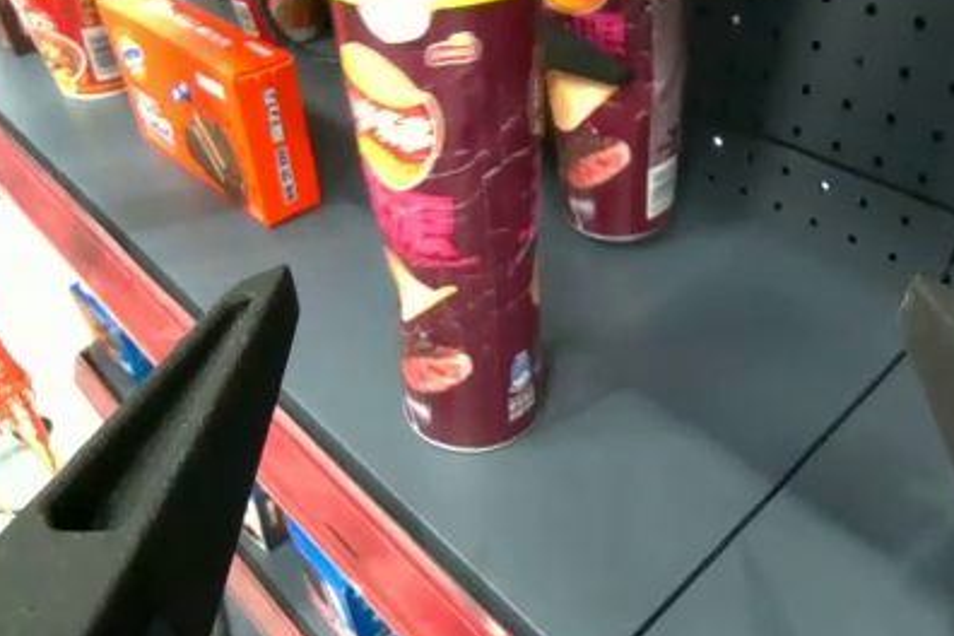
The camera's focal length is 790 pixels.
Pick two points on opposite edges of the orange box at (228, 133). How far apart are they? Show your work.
Real span ≈ 14.5 cm
Edge pixels: (186, 4), (257, 219)
Span in pixels = sqrt((257 - 186)^2 + (219 - 4)^2) = 226 px
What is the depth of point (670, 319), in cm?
41.1
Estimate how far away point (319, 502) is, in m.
0.369
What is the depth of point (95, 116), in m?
0.595
